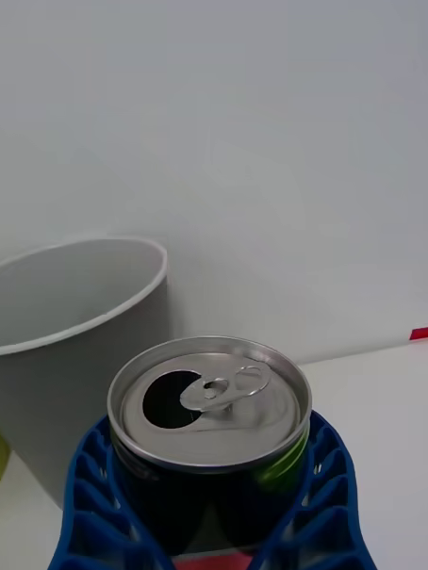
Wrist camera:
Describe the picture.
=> A blue gripper holds an opened drink can with a silver top beside a gray bin, on a white surface in front of a plain pale wall.
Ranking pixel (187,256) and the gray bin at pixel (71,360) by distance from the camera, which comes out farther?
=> Probably pixel (187,256).
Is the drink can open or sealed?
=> Open
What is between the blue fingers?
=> A drink can is between the blue gripper fingers.
